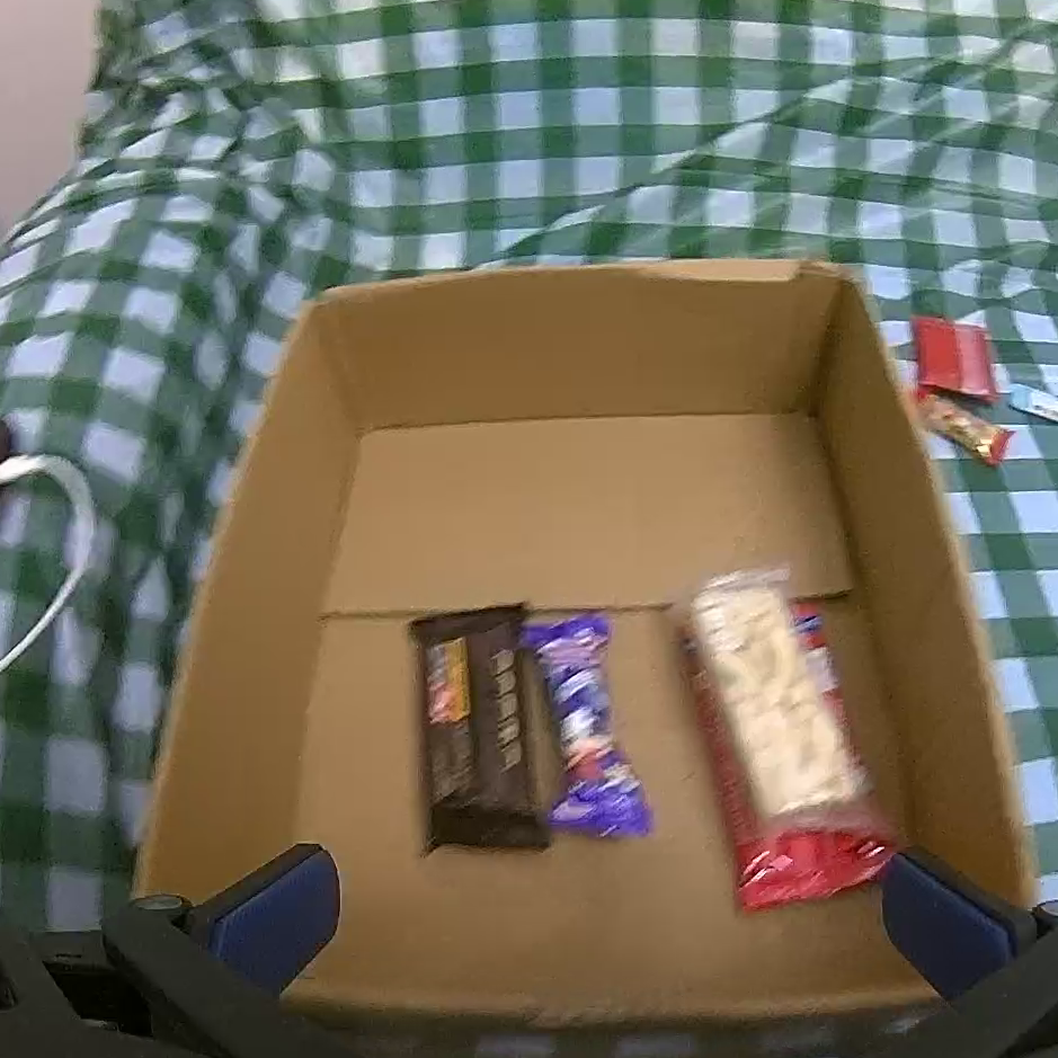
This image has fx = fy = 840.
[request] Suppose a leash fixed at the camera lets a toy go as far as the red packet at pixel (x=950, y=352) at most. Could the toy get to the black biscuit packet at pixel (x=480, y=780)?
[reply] yes
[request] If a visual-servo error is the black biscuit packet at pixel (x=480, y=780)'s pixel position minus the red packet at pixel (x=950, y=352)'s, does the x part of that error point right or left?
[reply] left
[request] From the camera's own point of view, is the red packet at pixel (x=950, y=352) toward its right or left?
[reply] right
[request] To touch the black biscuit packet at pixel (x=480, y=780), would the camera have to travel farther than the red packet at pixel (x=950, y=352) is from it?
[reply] no
